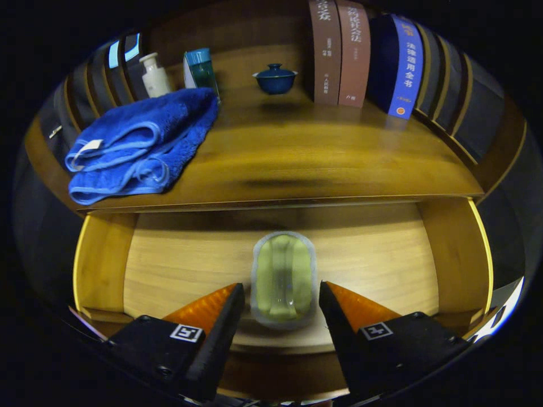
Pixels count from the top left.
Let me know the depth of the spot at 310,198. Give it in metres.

Approx. 0.130 m.

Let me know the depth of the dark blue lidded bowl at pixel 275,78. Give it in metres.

Approx. 0.223 m.

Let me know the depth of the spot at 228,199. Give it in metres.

Approx. 0.137 m.

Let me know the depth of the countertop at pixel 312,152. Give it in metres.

Approx. 0.160 m.

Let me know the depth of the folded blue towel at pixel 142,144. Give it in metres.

Approx. 0.128 m.

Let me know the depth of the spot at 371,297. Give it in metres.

Approx. 0.170 m.

